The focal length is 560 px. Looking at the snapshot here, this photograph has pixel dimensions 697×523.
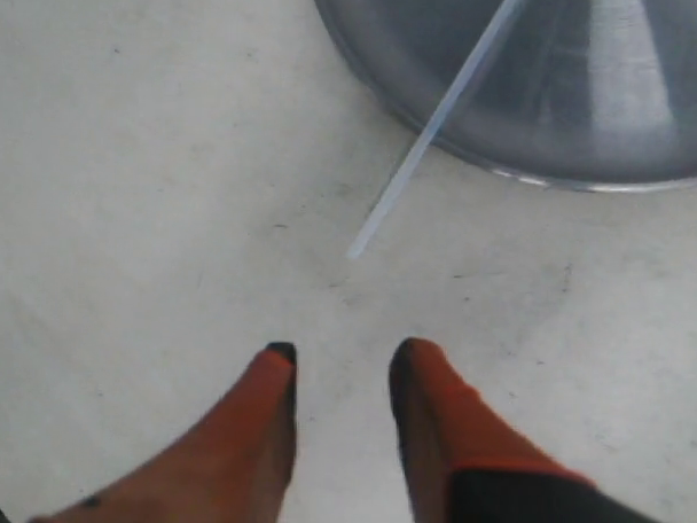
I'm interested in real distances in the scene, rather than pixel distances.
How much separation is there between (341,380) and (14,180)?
0.216 meters

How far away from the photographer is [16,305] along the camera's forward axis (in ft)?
1.048

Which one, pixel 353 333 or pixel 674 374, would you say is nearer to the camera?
pixel 674 374

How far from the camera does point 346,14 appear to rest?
0.253 m

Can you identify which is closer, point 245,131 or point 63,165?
point 245,131

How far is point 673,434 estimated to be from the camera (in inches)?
8.97

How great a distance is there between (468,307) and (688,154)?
0.105m

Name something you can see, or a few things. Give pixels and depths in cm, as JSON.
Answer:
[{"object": "stick", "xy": [414, 155], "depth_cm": 25.5}, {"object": "plate", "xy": [628, 131], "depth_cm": 22.7}]

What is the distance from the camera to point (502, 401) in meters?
0.246

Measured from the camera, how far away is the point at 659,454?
23.0 cm

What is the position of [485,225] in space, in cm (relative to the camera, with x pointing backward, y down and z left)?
(-24.7, -1.6, -6.0)

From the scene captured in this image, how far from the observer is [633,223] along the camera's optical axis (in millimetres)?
230

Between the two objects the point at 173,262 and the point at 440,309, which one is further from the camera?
the point at 173,262

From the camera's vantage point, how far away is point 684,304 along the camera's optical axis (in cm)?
22.6

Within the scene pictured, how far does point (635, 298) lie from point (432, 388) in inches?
6.68

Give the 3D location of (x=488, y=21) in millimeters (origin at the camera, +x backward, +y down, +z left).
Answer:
(-243, -105, -61)

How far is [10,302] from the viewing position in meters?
0.321

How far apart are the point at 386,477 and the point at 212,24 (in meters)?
0.235
